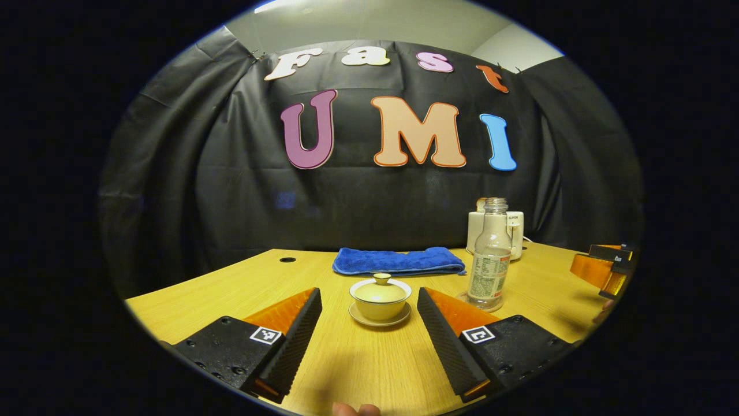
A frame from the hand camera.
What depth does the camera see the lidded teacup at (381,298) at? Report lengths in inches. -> 8.5 inches
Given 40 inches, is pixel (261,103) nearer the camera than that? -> Yes
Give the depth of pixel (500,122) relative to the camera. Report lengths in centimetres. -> 56.0 centimetres
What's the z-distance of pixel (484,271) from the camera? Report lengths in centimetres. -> 21.9 centimetres
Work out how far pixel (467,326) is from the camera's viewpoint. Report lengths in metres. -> 0.074 metres
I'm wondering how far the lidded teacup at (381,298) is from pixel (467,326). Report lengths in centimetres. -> 15.6 centimetres
